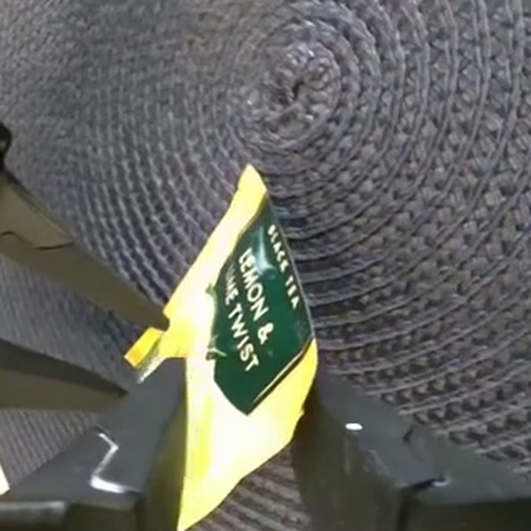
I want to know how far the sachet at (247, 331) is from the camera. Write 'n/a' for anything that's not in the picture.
105 mm.
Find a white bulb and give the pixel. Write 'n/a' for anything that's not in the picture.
n/a
